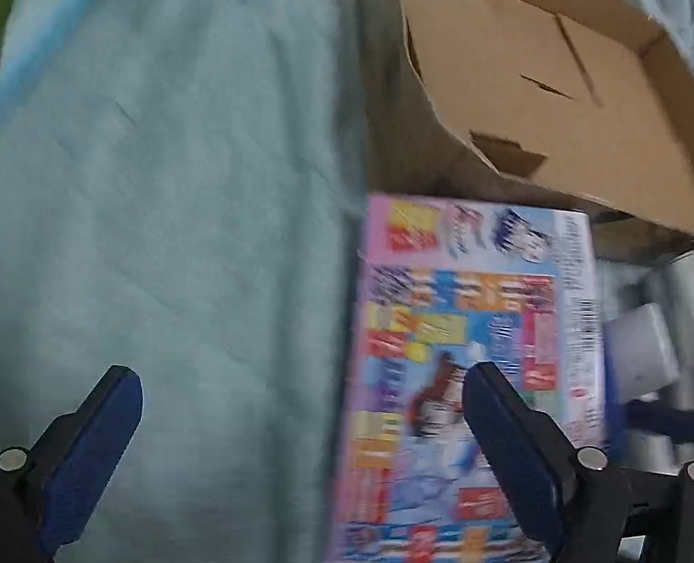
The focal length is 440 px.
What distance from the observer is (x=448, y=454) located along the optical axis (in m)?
0.200

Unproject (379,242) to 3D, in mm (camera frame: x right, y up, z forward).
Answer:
(18, 21, 236)

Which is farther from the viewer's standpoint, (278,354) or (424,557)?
(278,354)

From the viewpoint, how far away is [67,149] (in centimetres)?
21.9

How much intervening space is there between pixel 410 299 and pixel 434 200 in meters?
0.061

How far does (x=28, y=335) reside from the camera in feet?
0.610

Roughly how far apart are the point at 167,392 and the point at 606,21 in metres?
0.727

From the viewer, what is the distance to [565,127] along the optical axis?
1.218ft

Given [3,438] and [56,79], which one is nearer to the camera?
[3,438]

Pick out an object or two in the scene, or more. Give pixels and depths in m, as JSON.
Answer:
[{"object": "cardboard box", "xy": [568, 74], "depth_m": 0.414}, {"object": "game box", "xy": [427, 332], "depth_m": 0.220}]

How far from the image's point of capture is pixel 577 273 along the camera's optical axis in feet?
0.753

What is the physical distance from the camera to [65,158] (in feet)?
0.715

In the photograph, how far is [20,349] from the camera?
18.2 cm

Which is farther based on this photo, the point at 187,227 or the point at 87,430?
the point at 187,227

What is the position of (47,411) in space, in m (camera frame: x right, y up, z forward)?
(-0.151, -0.071, 0.177)

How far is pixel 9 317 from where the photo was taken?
18.5 centimetres

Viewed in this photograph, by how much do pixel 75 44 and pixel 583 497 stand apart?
380 mm

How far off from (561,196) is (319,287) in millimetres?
159
